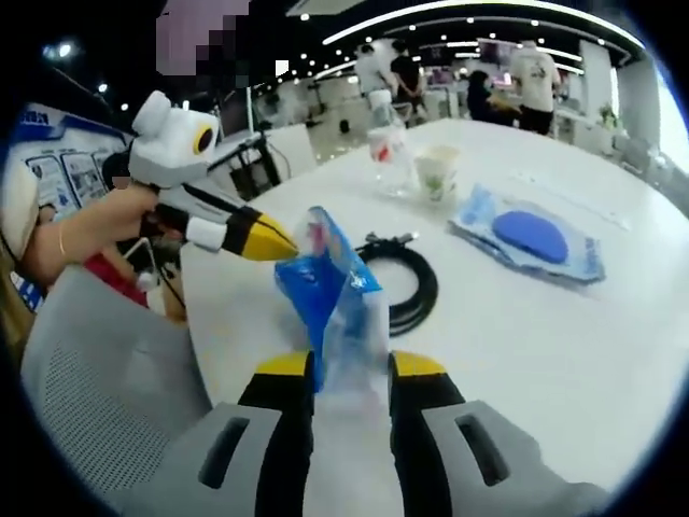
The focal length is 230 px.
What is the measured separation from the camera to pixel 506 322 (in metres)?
0.163

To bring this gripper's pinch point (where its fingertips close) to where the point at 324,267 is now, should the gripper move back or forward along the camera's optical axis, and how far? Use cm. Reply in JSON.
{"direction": "forward", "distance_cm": 5.0}

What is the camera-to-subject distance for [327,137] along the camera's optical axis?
4.487 m

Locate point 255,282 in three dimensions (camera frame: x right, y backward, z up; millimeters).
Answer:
(-122, -280, -37)

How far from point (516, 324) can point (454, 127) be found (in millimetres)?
831

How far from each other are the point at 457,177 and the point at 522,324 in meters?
0.316

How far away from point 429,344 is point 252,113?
63.8cm

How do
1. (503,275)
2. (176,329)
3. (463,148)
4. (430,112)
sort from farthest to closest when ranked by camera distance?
1. (430,112)
2. (463,148)
3. (176,329)
4. (503,275)

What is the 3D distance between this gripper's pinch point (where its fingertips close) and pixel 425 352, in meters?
0.069

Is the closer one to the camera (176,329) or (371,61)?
(176,329)

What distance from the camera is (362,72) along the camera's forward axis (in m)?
2.591

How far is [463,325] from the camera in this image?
176mm

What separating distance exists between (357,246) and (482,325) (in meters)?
0.178

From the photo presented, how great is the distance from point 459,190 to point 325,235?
28.7 centimetres

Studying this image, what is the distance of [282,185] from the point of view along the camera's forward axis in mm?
545

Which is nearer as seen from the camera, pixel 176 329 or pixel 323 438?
pixel 323 438

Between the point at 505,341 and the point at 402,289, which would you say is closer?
the point at 505,341

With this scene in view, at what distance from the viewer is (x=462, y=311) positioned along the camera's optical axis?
186mm

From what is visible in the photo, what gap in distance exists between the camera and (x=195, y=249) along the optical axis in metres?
0.407

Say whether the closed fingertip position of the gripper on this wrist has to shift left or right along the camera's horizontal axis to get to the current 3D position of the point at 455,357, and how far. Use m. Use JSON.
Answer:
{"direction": "right", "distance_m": 0.074}

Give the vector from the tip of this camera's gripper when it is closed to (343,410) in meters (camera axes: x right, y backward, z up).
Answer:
(-0.015, -0.016, -0.063)

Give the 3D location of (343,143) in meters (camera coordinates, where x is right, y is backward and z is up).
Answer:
(-0.098, -3.957, 2.083)

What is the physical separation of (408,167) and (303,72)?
517.3cm

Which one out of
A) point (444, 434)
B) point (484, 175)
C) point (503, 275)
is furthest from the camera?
point (484, 175)

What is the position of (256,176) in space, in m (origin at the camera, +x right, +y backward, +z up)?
(-0.684, -1.527, 0.579)

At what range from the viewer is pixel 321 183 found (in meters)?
0.491

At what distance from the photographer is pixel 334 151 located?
3.731 meters
